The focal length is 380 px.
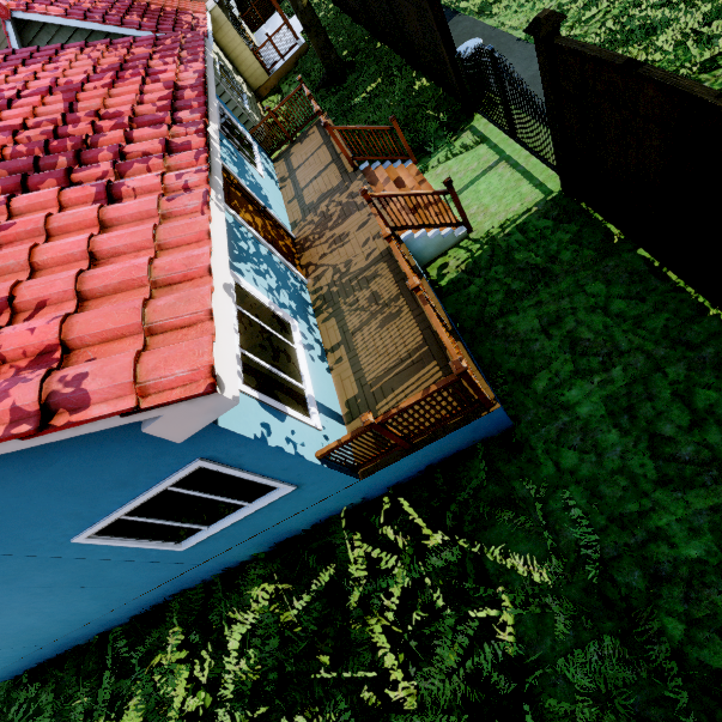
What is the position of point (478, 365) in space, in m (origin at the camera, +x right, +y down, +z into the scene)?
(1.63, 0.07, 5.31)

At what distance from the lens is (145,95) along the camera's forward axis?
6.00 meters

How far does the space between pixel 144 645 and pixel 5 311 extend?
6.75 m

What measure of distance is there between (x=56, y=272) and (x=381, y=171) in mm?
6642

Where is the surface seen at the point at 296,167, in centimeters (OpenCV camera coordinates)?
(-170, -510, 1008)

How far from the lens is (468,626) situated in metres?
4.26

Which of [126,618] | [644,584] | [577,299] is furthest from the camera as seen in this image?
[126,618]

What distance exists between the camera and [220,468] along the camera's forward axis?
12.5 feet

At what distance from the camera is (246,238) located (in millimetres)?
6130

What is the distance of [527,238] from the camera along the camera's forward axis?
6.23 m

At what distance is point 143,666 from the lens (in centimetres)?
671

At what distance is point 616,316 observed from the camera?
16.3 ft

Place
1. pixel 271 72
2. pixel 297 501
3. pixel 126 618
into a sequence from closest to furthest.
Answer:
pixel 297 501 → pixel 126 618 → pixel 271 72

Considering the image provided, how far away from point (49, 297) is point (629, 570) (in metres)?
5.81

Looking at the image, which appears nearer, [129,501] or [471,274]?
[129,501]

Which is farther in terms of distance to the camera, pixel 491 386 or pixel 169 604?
pixel 169 604

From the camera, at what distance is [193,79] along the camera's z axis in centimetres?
641

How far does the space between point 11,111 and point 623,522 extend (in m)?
9.72

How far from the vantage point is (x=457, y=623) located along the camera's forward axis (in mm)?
4633

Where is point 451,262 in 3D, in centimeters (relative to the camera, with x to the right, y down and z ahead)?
(162, -175, 683)

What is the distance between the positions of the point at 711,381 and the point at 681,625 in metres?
2.46

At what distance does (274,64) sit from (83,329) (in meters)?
18.1

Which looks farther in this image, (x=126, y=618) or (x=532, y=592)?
(x=126, y=618)
